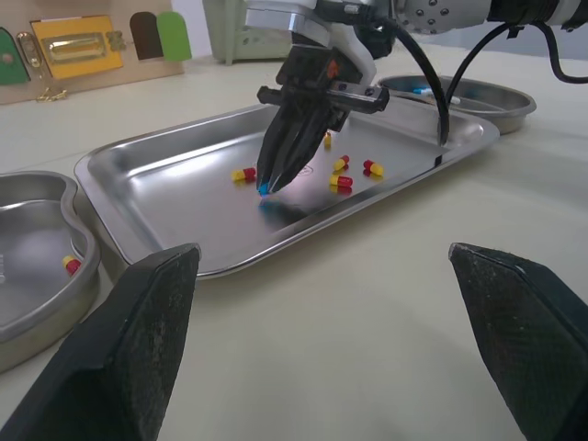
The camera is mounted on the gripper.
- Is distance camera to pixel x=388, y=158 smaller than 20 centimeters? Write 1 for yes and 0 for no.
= 0
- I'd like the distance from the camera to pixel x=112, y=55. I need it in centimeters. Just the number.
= 54.4
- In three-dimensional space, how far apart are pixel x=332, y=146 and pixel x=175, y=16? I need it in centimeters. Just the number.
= 40.6
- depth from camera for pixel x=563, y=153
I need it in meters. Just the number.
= 0.305
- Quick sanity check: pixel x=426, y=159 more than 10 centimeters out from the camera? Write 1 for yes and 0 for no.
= 1
